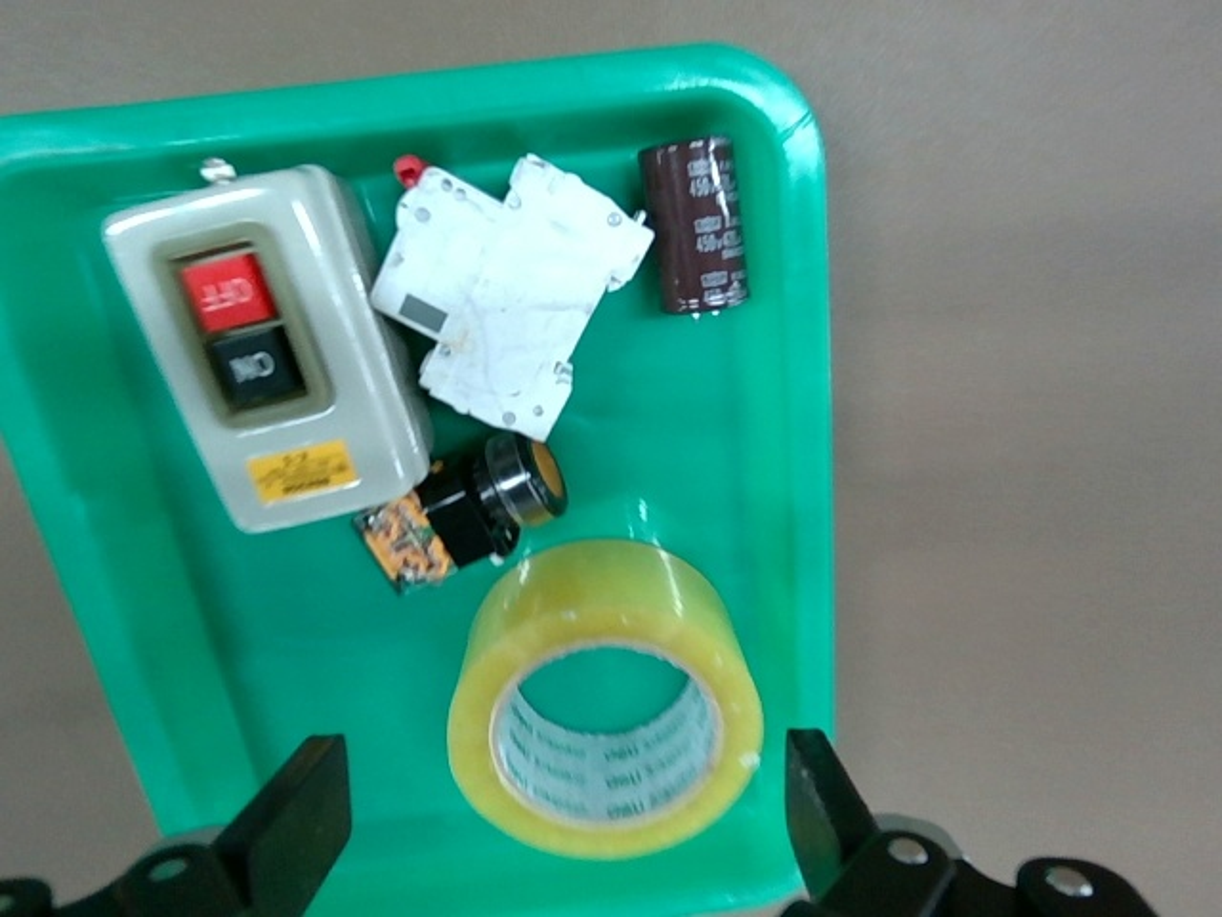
(1) Longest visible extent of the switch box near (243,276) in centimeters?
Solution: 9.7
(2) Planning a pinch grasp on the switch box near (243,276): how wide is it in centimeters?
Solution: 6.0
(3) How wide does the hand have to open to take the tape near (631,791) in centimeters?
Solution: 10.5
(4) Need depth of the switch box near (243,276) from the camera. Answer in centimeters.
Solution: 19.8
